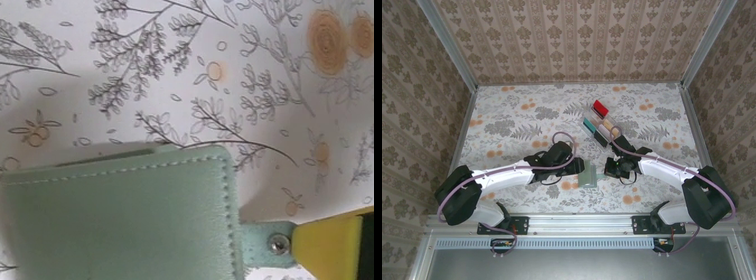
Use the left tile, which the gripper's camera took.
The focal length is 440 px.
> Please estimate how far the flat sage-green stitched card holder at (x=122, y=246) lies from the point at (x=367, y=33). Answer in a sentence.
It comes to 258 mm.
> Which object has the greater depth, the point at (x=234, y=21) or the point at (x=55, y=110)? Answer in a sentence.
The point at (x=234, y=21) is more distant.
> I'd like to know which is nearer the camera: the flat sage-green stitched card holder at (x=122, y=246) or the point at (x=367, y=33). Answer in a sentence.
The flat sage-green stitched card holder at (x=122, y=246) is closest.
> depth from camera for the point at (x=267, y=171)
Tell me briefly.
Estimated at 237 mm.
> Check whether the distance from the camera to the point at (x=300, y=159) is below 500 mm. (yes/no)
yes
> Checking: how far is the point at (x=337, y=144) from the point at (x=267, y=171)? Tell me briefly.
Approximately 67 mm.
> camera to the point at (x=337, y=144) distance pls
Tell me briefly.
Roughly 281 mm from the viewpoint.
